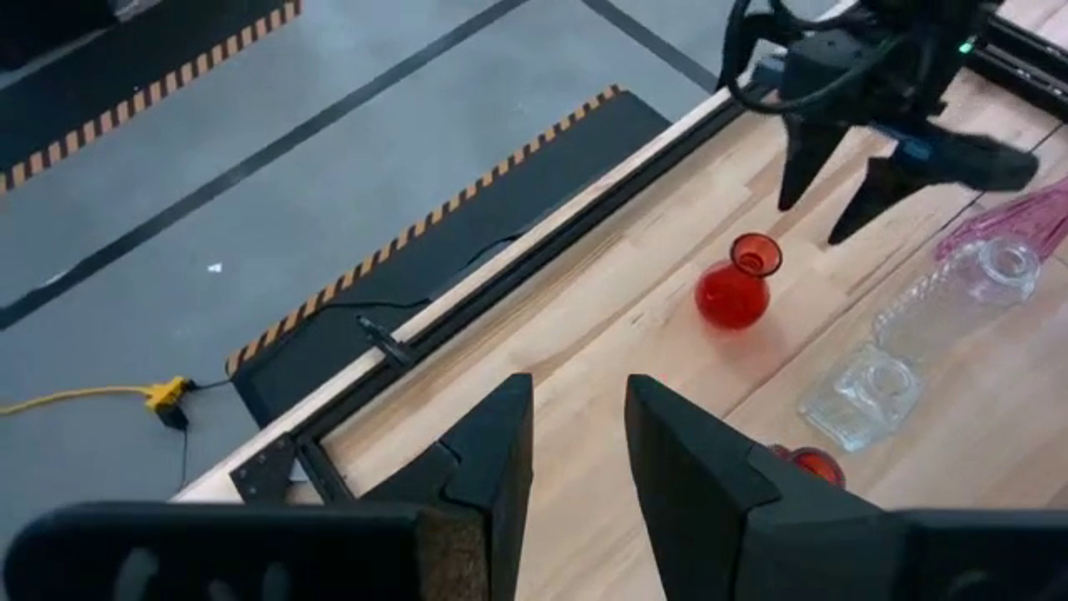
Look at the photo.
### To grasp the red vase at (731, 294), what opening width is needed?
about 58 mm

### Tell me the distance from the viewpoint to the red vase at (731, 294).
about 490 mm

